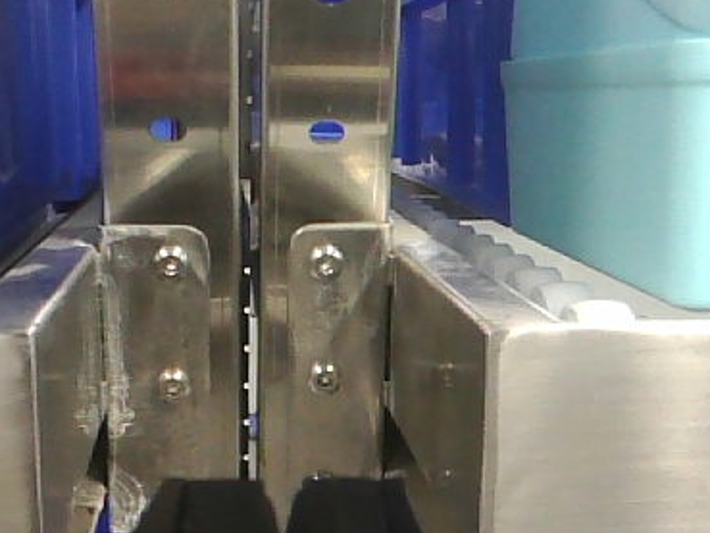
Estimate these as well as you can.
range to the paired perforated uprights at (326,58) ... 32.5 cm
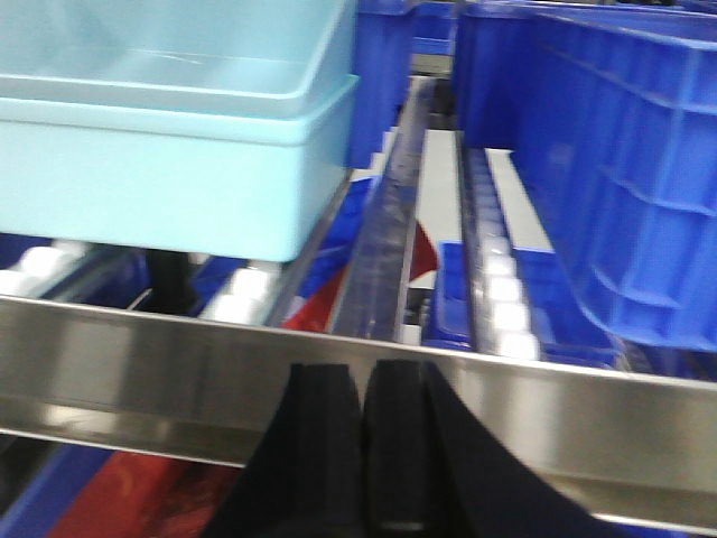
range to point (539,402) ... 27.2 cm
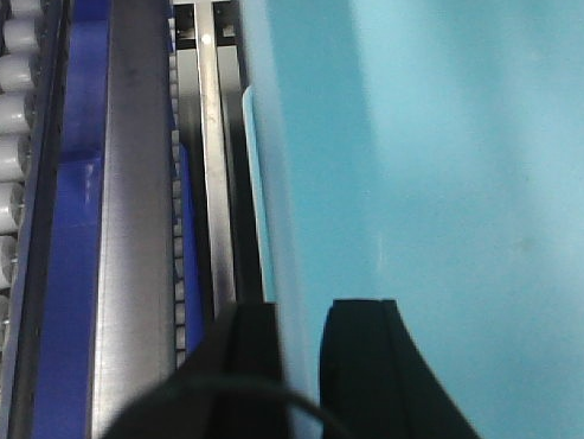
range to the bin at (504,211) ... 20.1 cm
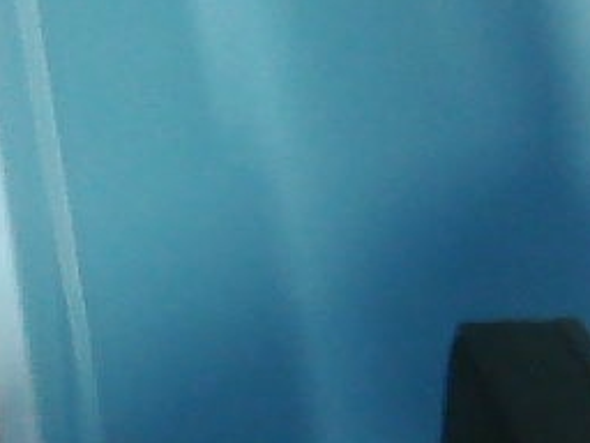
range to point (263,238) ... 21.4 cm
